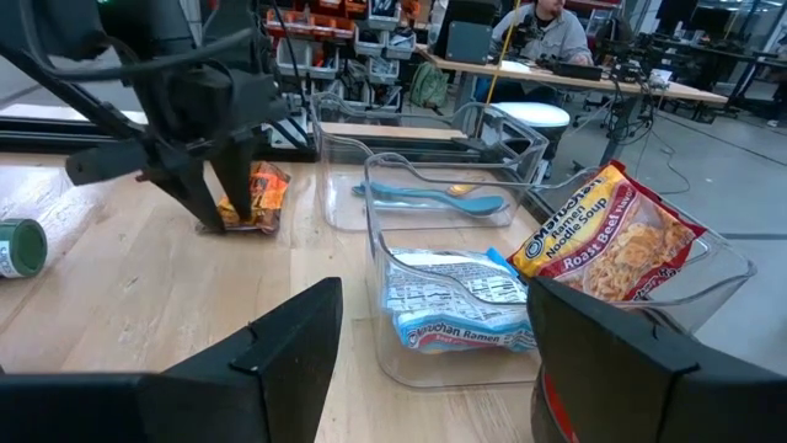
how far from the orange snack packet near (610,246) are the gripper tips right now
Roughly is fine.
270 millimetres.
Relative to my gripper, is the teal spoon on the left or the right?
Right.
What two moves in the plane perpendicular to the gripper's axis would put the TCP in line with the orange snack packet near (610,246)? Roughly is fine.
165 millimetres to the right, 76 millimetres down.
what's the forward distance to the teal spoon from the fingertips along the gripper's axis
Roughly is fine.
364 millimetres.
